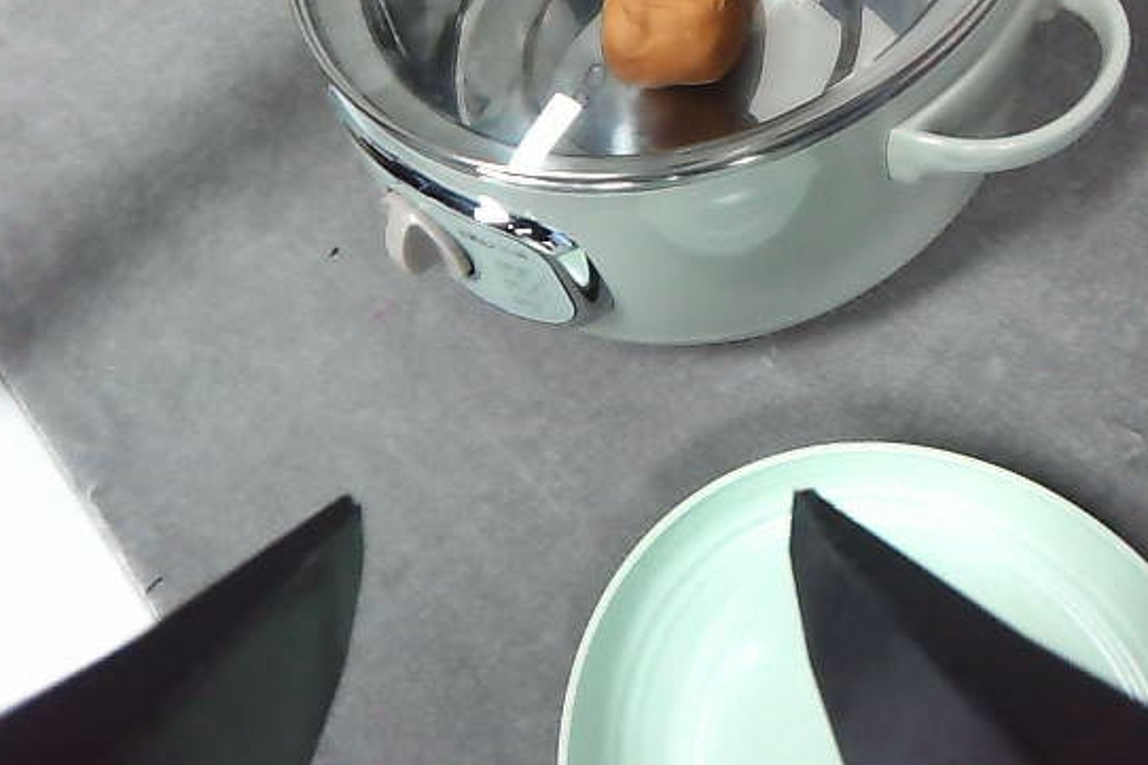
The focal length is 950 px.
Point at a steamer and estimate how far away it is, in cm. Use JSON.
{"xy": [725, 196], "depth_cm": 26.6}
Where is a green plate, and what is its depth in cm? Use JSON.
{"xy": [725, 641], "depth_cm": 32.9}
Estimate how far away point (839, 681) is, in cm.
10.6
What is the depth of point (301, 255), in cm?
44.7
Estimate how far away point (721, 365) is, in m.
0.38
